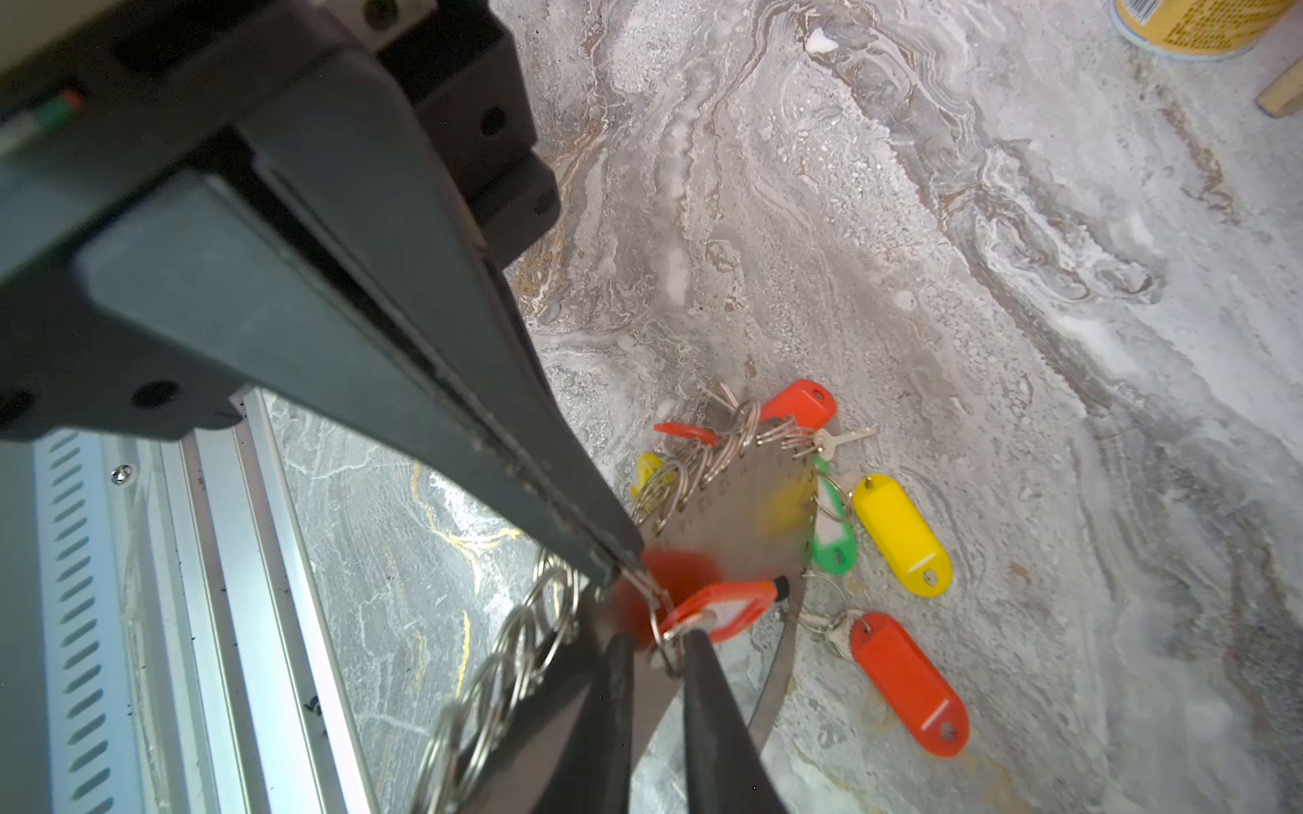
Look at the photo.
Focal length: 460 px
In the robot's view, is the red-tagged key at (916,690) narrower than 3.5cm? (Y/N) Y
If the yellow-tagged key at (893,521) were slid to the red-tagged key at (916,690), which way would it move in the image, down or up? down
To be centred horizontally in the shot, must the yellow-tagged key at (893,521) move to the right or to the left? left
